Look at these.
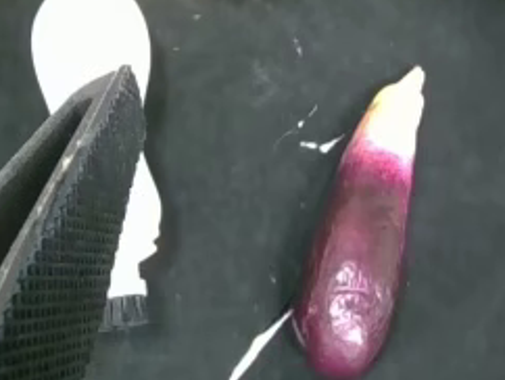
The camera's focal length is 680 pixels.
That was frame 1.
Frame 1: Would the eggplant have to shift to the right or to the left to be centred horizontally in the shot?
left
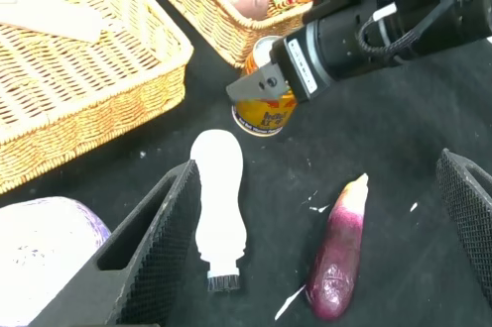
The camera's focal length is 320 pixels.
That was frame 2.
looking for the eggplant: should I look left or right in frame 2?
right
